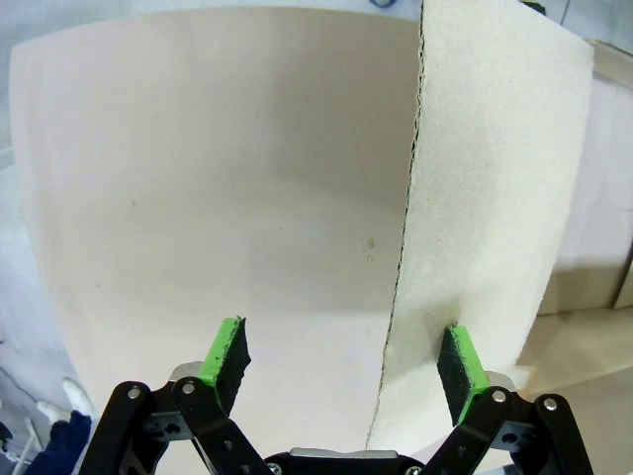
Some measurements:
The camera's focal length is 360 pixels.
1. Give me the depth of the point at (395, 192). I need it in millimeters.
266 millimeters from the camera.
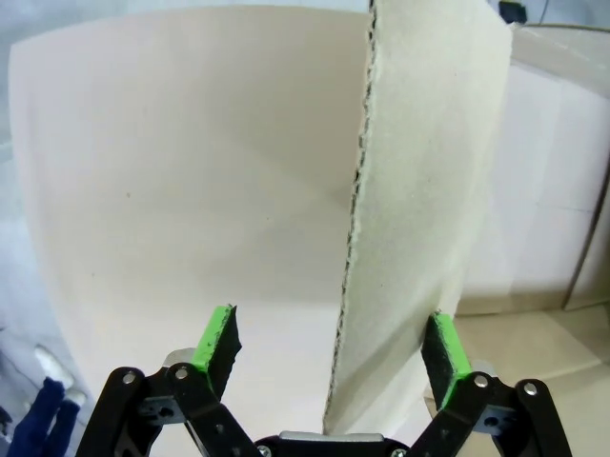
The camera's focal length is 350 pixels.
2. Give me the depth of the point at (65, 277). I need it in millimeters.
296 millimeters from the camera.
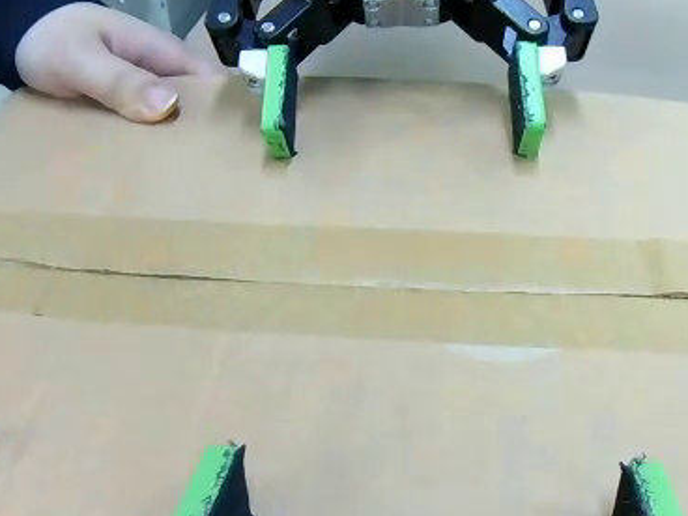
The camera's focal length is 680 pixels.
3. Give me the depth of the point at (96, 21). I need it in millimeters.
301 millimeters from the camera.
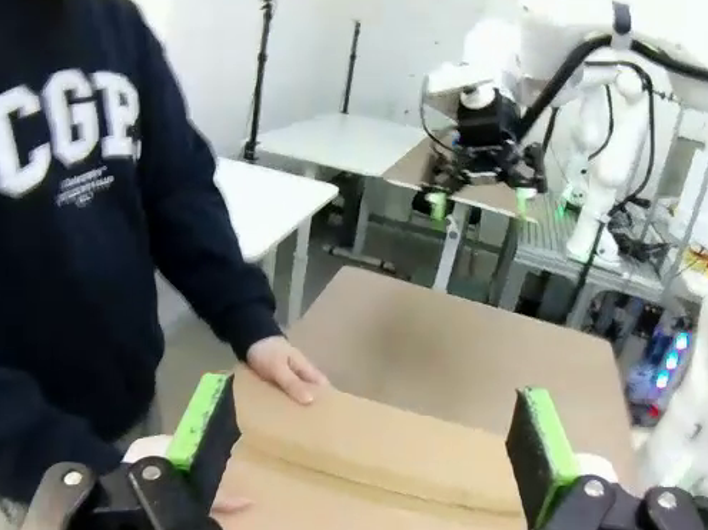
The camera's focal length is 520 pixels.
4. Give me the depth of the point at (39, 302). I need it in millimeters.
412 millimeters from the camera.
